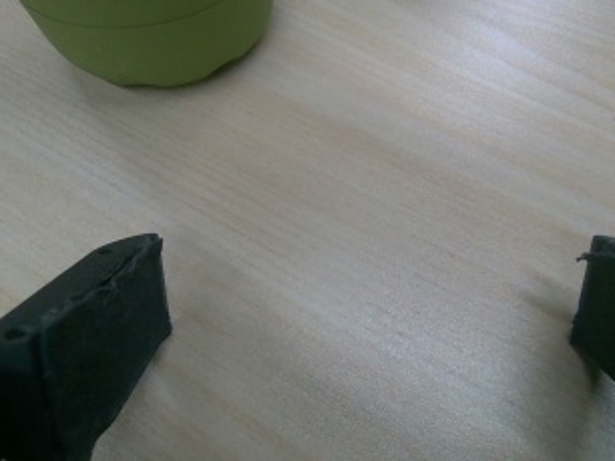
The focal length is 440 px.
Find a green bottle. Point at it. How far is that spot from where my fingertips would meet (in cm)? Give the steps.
Where the fingertips would meet: at (365, 244), depth ≈ 11.2 cm
Green bottle: at (145, 31), depth ≈ 10.6 cm
Ahead = object depth - fingertip depth = 10.6 - 11.2 = -0.6 cm
Right of the fingertips ≈ -5.4 cm
Down from the fingertips ≈ -5.2 cm
Distance = √(ahead² + right² + down²) = √((-0.6)² + (-5.4)² + (-5.2)²) = 7.5 cm
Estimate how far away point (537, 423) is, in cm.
9.0
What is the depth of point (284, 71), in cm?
13.4
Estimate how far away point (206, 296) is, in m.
0.102
